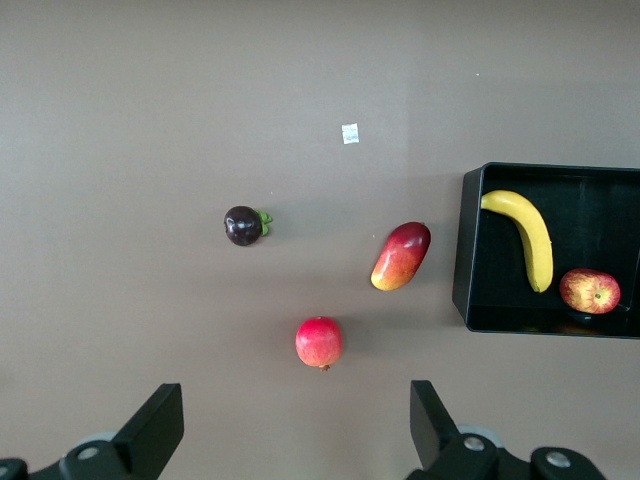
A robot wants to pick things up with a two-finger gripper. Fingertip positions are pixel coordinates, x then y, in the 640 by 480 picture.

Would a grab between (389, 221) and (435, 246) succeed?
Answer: Yes

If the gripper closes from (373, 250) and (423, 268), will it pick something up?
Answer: Yes

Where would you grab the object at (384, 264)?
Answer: [[377, 245], [423, 266]]

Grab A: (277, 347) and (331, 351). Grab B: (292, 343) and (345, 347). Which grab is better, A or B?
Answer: B

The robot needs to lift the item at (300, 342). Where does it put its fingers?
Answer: [[291, 341], [346, 345]]

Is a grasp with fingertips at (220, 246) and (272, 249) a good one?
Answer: No

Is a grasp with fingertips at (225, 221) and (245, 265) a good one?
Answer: No

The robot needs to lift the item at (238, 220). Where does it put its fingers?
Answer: [[234, 200], [259, 247]]

